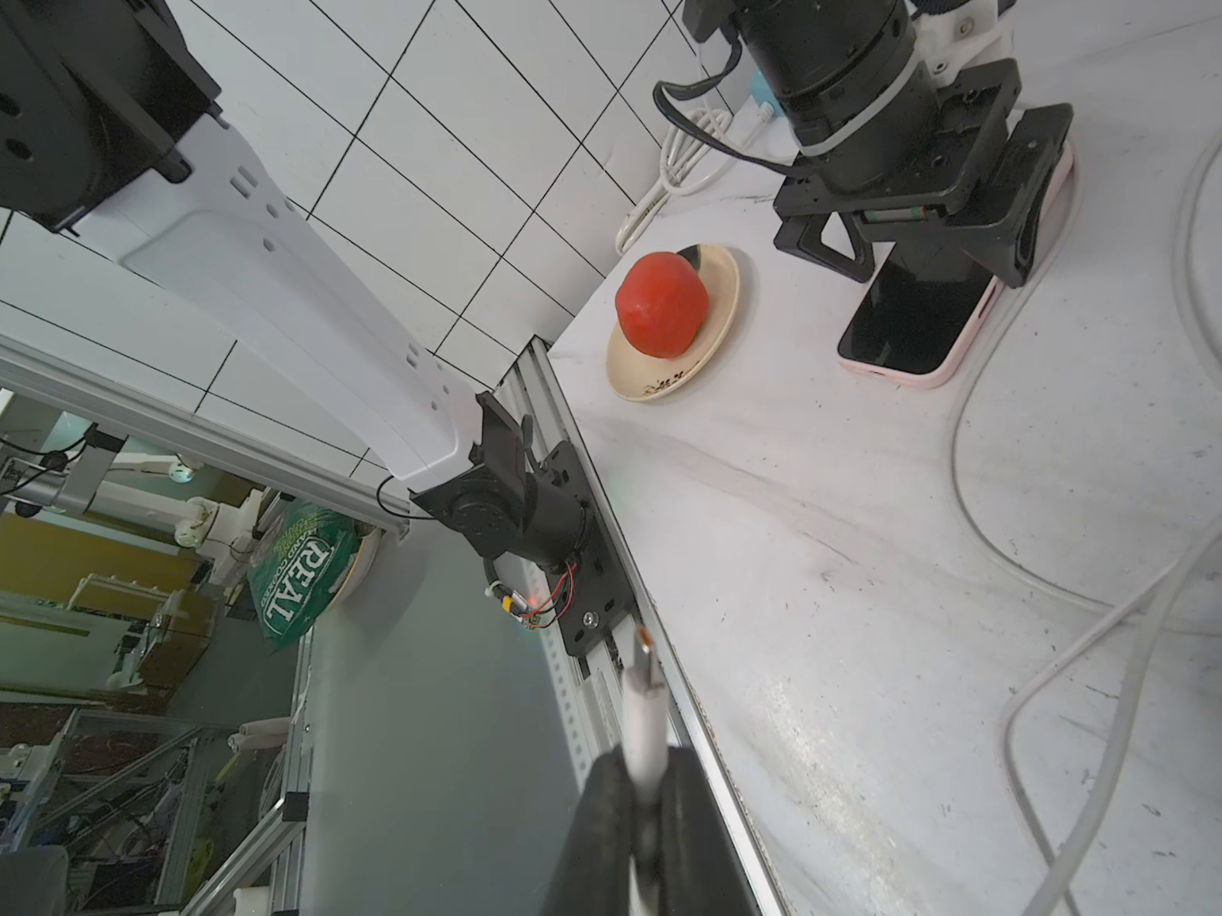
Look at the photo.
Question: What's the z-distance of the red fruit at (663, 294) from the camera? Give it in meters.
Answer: 0.430

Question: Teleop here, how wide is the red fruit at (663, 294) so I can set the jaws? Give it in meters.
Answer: 0.073

